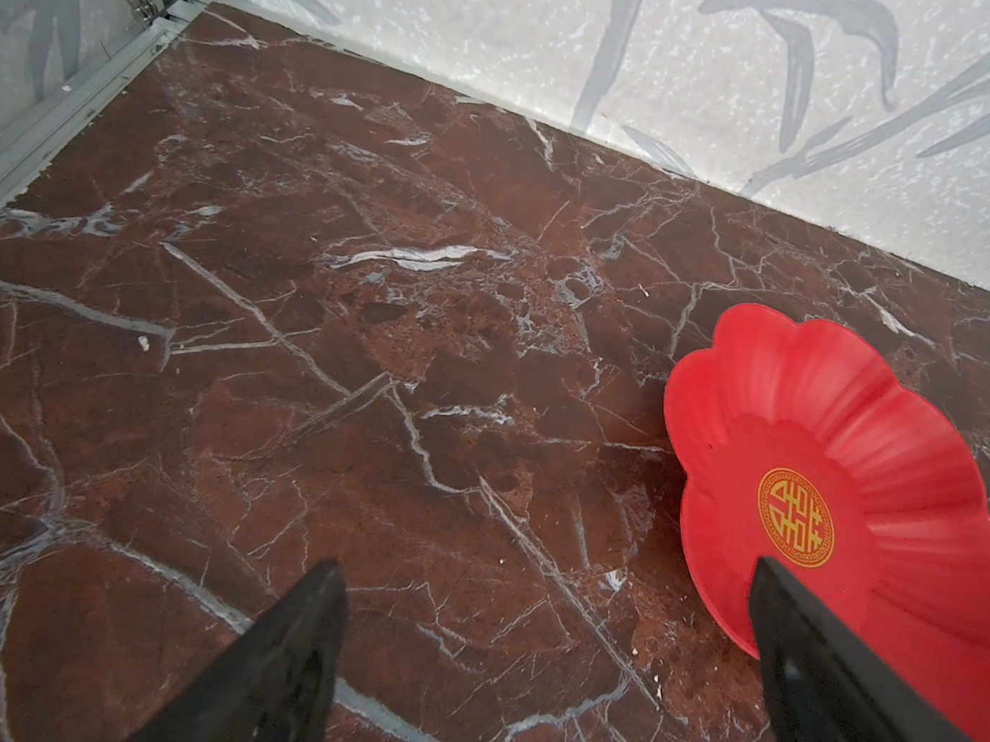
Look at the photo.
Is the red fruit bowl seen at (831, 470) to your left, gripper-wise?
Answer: no
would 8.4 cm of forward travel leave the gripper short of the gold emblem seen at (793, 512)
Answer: yes
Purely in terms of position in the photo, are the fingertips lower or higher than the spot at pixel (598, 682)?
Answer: The fingertips are higher in the photo.
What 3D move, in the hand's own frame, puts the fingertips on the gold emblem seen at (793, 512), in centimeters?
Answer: The TCP reaches the gold emblem seen at (793, 512) after a tool-frame translation of 17.1 cm to the right, 17.3 cm down and 17.2 cm forward.
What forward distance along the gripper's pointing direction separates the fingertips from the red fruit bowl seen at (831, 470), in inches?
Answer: Still 8.1 in.
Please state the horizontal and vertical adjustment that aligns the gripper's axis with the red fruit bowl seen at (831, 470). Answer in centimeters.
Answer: You'd move 21.5 cm to the right and 17.0 cm down.
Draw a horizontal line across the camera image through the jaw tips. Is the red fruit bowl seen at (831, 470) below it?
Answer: No.
